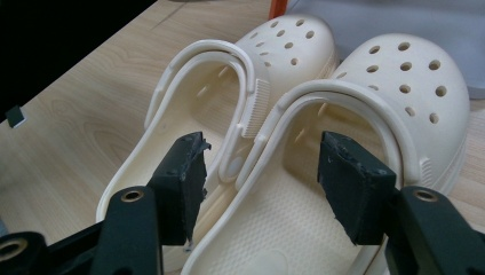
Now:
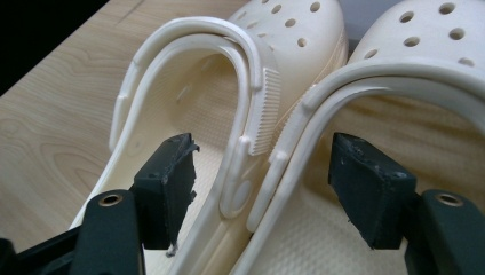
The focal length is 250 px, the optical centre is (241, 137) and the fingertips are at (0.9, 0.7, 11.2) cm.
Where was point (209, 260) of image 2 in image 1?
[207, 212]
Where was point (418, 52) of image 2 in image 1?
[374, 77]
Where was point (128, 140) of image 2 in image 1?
[157, 124]
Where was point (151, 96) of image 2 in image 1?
[178, 92]
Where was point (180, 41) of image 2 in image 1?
[202, 55]
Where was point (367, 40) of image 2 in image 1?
[344, 64]
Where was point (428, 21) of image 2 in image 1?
[388, 54]
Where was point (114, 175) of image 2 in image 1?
[143, 153]
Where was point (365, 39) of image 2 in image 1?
[344, 63]
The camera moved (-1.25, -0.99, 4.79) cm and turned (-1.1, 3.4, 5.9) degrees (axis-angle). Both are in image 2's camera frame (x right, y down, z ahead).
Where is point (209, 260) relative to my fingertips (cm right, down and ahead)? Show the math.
In image 1: (207, 212)
Lens distortion: small
With the camera's turn undone = (207, 212) rotated by (1.1, -3.4, -5.9) degrees = (200, 211)
Parallax in y = 211 - 260 = -49 px
Pixels from centre = 211 - 137 = 74 px
Depth = (focal length · move down - pixels from centre · move ahead) / parallax = (250 · (-0.99) - 74 · 4.79) / (-49) = (-247.5 - 354.46) / (-49) = -601.96 / (-49) = 12.3 cm
Right of the camera = (x - centre x) · depth / focal length = (209 - 241) · 12.3 / 250 = -1.6 cm
Down from the camera = (y - centre y) · depth / focal length = (260 - 137) · 12.3 / 250 = 6.1 cm
Offset = (right, down, depth) - fingertips = (-1.6, 6.1, 12.3) - (0.9, 0.7, 11.2) = (-2.5, 5.4, 1.1) cm
If I closed now, would that point be between the fingertips? no
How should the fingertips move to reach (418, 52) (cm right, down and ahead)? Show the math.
In image 1: (374, 77)
Lens distortion: small
With the camera's turn undone = (374, 77) rotated by (1.1, -3.4, -5.9) degrees = (349, 61)
Parallax in x = 349 - 418 = -69 px
Pixels from centre = 349 - 241 = 108 px
Depth = (focal length · move right - pixels from centre · move ahead) / parallax = (250 · (-1.25) - 108 · 4.79) / (-69) = (-312.5 - 517.32) / (-69) = -829.82 / (-69) = 12.0 cm
Right of the camera = (x - centre x) · depth / focal length = (418 - 241) · 12.0 / 250 = 8.5 cm
Down from the camera = (y - centre y) · depth / focal length = (52 - 137) · 12.0 / 250 = -4.1 cm
Offset = (right, down, depth) - fingertips = (8.5, -4.1, 12.0) - (0.9, 0.7, 11.2) = (7.6, -4.8, 0.8) cm
If I closed now, would that point be between the fingertips? no
